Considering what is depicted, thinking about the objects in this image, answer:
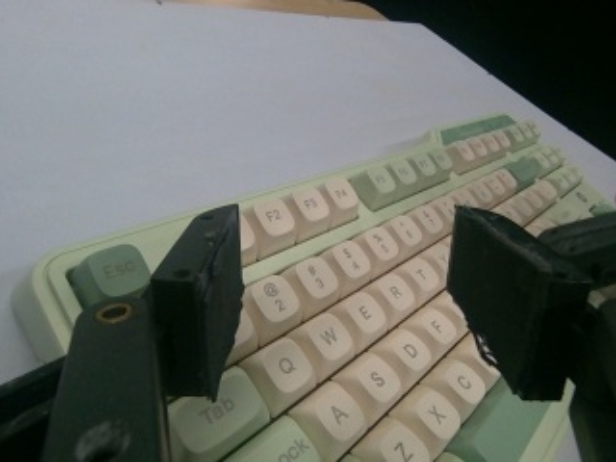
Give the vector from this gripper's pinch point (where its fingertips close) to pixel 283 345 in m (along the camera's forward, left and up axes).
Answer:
(0.012, 0.016, -0.032)

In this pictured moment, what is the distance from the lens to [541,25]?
0.603 m

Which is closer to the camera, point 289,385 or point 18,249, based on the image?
point 289,385

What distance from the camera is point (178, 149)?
8.52 inches

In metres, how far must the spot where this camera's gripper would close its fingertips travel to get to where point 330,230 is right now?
0.059

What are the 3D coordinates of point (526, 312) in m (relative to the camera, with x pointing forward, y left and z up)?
(0.073, -0.038, -0.014)

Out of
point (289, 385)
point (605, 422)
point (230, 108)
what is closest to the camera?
point (605, 422)

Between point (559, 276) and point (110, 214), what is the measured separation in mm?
162

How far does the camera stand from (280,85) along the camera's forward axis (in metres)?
0.305

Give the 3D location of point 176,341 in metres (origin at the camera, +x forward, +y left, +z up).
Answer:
(0.071, 0.022, -0.019)

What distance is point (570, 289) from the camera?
68 millimetres

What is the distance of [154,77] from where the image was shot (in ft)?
0.830

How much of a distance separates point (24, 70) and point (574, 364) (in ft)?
0.858

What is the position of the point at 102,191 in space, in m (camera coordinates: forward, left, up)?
(0.180, 0.089, 0.017)

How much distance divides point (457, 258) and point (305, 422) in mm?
59

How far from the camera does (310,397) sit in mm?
120

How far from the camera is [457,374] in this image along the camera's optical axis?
0.467 ft

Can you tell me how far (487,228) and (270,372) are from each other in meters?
0.069

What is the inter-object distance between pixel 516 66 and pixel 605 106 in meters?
0.135

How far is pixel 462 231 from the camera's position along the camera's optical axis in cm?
9.8

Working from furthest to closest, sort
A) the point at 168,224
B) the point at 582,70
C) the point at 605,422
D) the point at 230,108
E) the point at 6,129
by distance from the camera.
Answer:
the point at 582,70 → the point at 230,108 → the point at 6,129 → the point at 168,224 → the point at 605,422

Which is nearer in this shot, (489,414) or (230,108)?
(489,414)

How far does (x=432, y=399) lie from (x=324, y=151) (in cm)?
17.3

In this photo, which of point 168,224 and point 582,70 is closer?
point 168,224

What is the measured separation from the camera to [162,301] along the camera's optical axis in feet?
0.228

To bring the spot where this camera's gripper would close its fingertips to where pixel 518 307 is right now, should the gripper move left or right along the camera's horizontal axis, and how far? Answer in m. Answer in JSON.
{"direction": "right", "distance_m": 0.029}

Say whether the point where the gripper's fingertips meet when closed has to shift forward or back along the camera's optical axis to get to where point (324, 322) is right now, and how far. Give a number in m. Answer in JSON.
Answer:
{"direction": "forward", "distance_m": 0.023}
